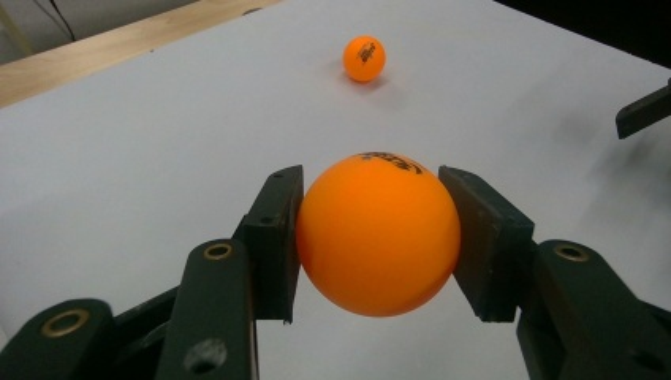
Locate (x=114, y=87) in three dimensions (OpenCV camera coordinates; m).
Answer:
(-0.198, -0.092, 0.305)

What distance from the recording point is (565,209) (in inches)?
10.07

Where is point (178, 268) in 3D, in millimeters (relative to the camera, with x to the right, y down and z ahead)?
(-96, 47, 208)

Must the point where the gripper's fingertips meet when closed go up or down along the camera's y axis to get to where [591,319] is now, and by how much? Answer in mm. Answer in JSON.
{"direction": "down", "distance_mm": 18}

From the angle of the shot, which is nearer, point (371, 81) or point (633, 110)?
point (633, 110)

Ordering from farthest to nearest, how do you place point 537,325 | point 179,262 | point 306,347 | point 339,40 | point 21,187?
point 339,40, point 21,187, point 179,262, point 306,347, point 537,325

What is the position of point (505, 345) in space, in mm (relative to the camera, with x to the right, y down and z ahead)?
(97, 88, 194)

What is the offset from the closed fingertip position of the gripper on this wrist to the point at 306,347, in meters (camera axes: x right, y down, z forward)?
(-0.026, 0.084, 0.075)

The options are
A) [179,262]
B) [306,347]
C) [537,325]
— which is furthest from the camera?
[179,262]

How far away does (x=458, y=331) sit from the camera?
19.7 centimetres

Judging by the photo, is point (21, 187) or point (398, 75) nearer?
point (21, 187)

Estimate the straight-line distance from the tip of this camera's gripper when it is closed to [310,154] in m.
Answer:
0.17

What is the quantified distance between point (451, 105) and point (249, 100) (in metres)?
0.19

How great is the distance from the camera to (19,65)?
34.8 cm

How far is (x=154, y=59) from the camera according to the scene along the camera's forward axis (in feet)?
1.10

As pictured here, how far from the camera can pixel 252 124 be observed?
0.29m

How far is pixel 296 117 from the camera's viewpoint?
296mm

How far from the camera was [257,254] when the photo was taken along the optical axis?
7.6 centimetres

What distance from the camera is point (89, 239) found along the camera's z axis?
8.54 inches

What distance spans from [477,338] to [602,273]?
0.15m

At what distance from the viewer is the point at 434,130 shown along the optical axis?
0.30m

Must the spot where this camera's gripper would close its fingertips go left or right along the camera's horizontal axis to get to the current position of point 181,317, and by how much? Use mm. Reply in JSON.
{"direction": "left", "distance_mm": 35}

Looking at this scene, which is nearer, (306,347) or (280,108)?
(306,347)

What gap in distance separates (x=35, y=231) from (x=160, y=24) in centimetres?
29.9

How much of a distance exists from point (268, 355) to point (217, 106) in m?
0.21

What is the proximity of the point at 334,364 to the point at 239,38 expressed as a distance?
0.33 meters

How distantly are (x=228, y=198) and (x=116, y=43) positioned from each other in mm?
280
